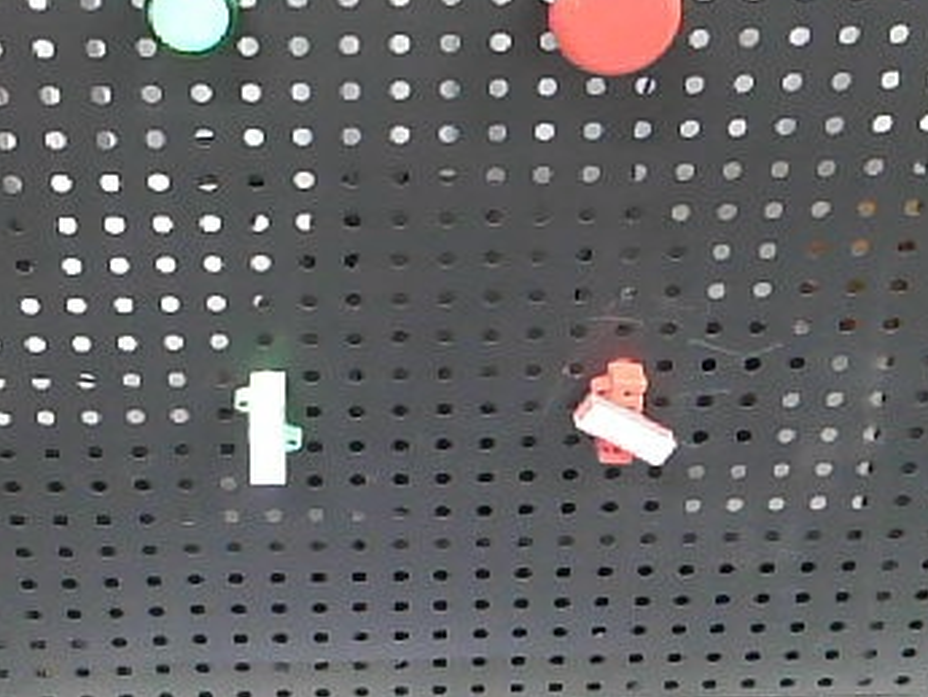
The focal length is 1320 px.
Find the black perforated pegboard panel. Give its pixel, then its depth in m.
(133, 122), 0.423 m
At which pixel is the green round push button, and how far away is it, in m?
(192, 6), 0.393 m
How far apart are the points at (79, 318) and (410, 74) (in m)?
0.144
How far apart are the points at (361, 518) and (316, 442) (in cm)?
4.1
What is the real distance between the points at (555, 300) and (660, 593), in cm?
14.5
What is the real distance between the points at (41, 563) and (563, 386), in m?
0.213
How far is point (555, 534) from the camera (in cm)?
50.6
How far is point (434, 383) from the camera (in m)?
0.474
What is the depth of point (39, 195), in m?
0.433
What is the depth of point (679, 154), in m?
0.434
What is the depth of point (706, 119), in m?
0.429
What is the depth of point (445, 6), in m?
0.410
